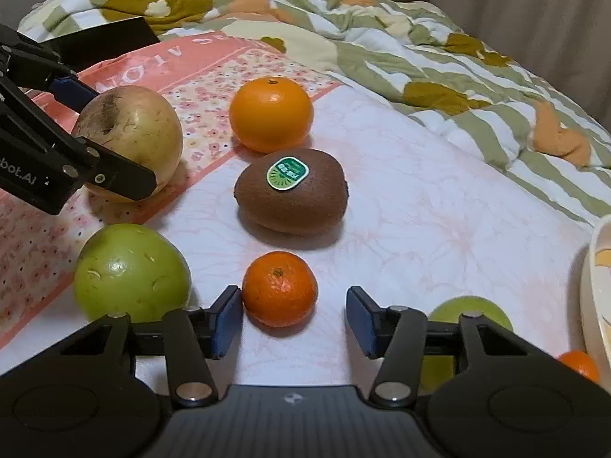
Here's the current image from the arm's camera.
Question: 3 cm wide hole, the kiwi pass or not
A: Yes
B: No
Answer: B

Question: From this vantage point, how far off is the orange near <270, 110>?
A: 45.6 cm
B: 20.9 cm
Answer: B

Question: Compare the kiwi with the apple near <129, 268>: which one is closer to the camera?
A: the apple
B: the kiwi
Answer: A

